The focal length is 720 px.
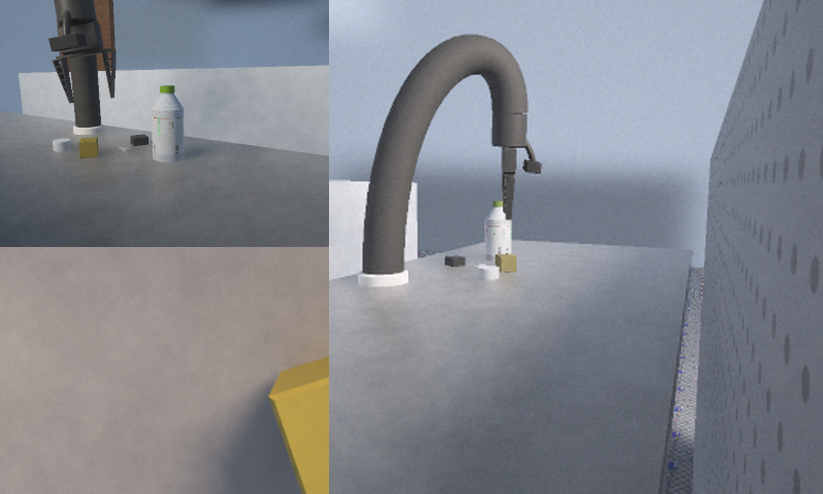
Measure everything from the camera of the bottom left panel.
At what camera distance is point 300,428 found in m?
0.184

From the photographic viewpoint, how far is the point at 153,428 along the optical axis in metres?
0.232

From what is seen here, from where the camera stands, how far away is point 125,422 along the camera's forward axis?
234 mm

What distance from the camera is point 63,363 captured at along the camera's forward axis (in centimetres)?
23.6

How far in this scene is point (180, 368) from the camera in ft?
0.742
